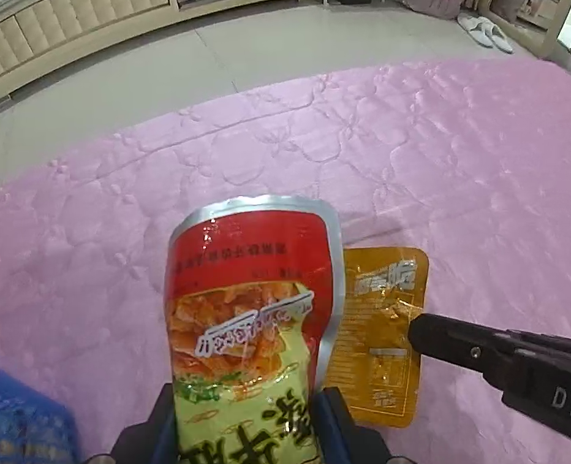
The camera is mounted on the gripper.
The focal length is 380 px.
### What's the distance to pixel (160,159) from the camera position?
12.6 in

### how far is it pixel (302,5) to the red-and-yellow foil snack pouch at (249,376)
64.3 in

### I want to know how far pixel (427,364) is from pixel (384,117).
9.1 in

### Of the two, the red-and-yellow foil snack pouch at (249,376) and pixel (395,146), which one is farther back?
Pixel (395,146)

